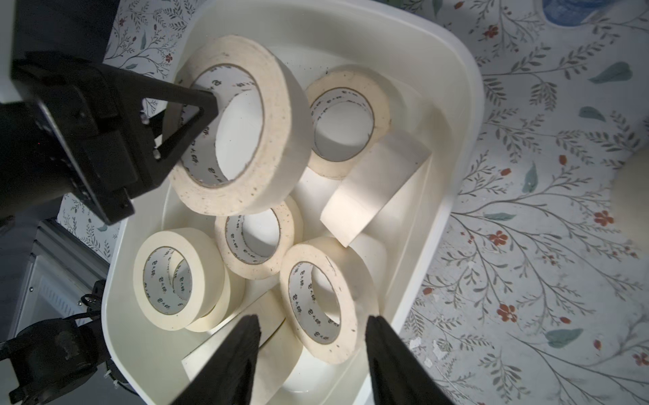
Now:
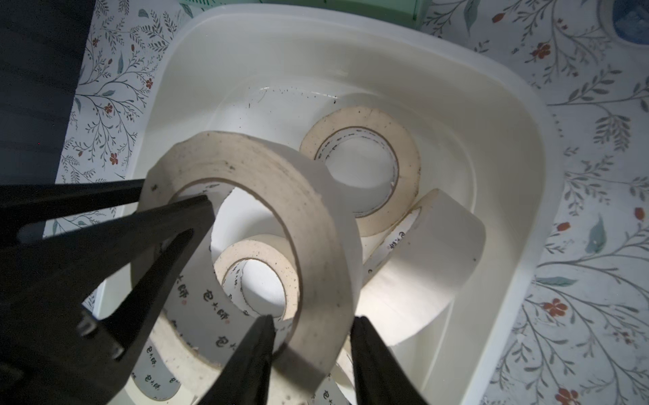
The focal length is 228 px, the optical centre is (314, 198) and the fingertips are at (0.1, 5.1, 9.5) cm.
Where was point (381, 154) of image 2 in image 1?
[363, 115]
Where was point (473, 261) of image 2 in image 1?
[414, 164]
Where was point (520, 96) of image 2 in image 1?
[453, 49]
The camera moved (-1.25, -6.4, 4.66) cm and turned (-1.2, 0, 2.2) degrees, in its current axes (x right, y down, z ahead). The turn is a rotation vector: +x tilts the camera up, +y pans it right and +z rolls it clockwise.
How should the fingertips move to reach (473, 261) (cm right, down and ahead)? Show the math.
Match in image 1: (414, 164)
Lens distortion: small
Corrected for the turn = (414, 164) rotated by (1.2, 0, -2.2) degrees = (413, 155)
Shift in y = 155 − 261 = -106 px
Pixels from centre = 155 − 198 = -43 px
Depth = (focal length × move down − pixels from centre × move ahead) / shift = (228 × (-6.4) − (-43) × 4.66) / (-106) = (-1459.2 − (-200.38)) / (-106) = -1258.82 / (-106) = 11.9 cm
Right of the camera ≈ 8.3 cm
Down from the camera ≈ 3.1 cm
Offset = (right, down, depth) − fingertips = (8.3, 3.1, 11.9) − (0.1, 5.1, 9.5) = (8.2, -2.0, 2.4) cm
Between the fingers? no
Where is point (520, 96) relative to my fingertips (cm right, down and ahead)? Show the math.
Match in image 1: (453, 49)
Lens distortion: small
Corrected for the turn = (453, 49) rotated by (1.2, 0, -2.2) degrees = (449, 37)
Shift in x = 449 − 520 = -71 px
Pixels from centre = 449 − 314 = 135 px
Depth = (focal length × move right − pixels from centre × move ahead) / shift = (228 × (-1.25) − 135 × 4.66) / (-71) = (-285 − 629.1) / (-71) = -914.1 / (-71) = 12.9 cm
Right of the camera ≈ 11.7 cm
Down from the camera ≈ -5.4 cm
Offset = (right, down, depth) − fingertips = (11.7, -5.4, 12.9) − (0.1, 5.1, 9.5) = (11.6, -10.5, 3.4) cm
Between the fingers? no
